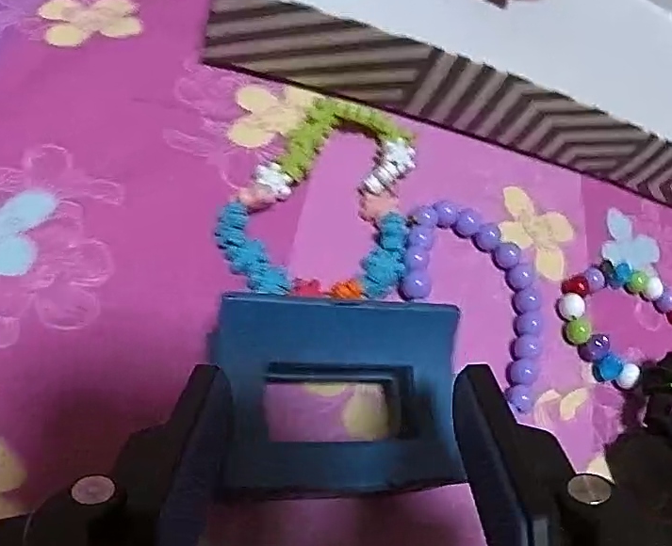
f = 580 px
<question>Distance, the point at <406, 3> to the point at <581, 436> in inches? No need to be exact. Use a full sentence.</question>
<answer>Going straight from the point at <406, 3> to the point at <581, 436> covers 8 inches.</answer>
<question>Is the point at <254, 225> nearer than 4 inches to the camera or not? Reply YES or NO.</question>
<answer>NO</answer>
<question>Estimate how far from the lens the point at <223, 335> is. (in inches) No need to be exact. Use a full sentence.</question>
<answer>From where the picture was taken, the point at <223, 335> is about 5 inches away.</answer>
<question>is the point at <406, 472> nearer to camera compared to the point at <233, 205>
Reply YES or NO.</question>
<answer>YES</answer>
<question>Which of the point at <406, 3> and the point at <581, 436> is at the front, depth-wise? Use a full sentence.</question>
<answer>In the depth comparison of the point at <406, 3> and the point at <581, 436>, the closer one is the point at <581, 436>.</answer>
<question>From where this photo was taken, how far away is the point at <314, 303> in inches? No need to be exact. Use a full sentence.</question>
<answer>The photo places the point at <314, 303> at a depth of 6 inches.</answer>
